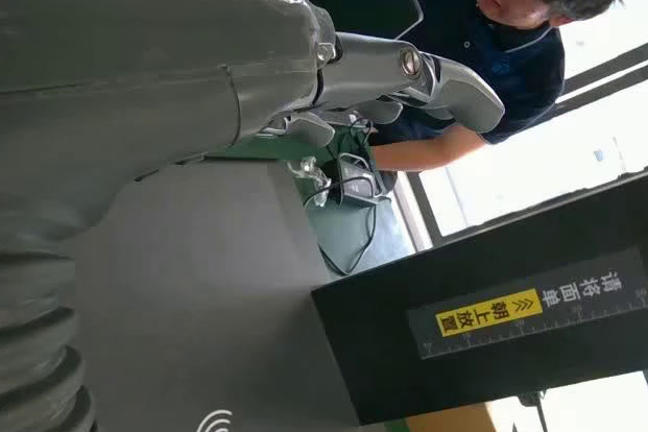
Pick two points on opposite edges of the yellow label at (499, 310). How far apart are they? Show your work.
Physical span ≈ 8.9 cm
Endpoints: (438, 326), (539, 300)
Apparent span = √((539 − 438)² + (326 − 300)²) = 104 px
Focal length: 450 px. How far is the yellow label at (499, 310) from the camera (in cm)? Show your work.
Distance = focal length × physical span / apparent span = 450 × 8.9 / 104 = 38.5 cm
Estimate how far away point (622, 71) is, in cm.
227.3
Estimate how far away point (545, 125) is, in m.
2.451
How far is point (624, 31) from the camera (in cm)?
223.9
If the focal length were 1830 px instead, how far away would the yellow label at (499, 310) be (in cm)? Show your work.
Distance = focal length × physical span / apparent span = 1830 × 8.9 / 104 = 156.6 cm
